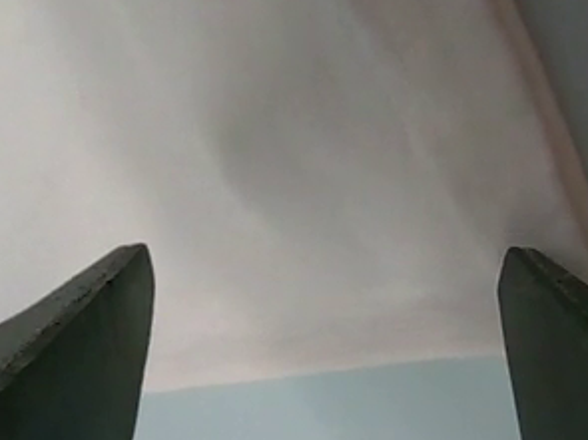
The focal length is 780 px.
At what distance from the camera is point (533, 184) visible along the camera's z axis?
0.478ft

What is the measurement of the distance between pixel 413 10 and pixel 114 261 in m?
0.07

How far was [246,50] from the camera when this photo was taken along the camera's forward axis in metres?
0.17

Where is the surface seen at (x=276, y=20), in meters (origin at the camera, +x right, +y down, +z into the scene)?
(-0.003, -0.039, 0.159)

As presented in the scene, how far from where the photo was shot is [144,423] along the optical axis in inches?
8.83

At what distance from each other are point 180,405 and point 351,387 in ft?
0.18

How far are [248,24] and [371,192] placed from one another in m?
0.04

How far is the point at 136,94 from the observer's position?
182 millimetres

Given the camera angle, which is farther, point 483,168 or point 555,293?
point 483,168

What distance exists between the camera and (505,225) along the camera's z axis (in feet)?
0.49

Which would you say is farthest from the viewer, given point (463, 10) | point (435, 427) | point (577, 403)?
point (435, 427)

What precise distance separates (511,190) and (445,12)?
0.115 feet

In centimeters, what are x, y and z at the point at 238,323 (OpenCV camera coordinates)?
(-1.4, 2.6, 19.3)

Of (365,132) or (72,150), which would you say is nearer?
(365,132)

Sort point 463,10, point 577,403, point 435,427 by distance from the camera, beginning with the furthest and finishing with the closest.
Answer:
point 435,427 > point 463,10 > point 577,403

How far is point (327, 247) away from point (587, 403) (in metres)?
0.08

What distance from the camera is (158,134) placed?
0.18 meters

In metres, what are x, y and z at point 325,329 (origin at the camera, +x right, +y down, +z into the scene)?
(0.007, 0.026, 0.181)

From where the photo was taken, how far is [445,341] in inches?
6.57

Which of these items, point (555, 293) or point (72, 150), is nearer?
point (555, 293)

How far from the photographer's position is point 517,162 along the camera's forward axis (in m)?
0.15

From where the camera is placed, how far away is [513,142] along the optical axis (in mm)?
145

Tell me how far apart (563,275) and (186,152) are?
92mm
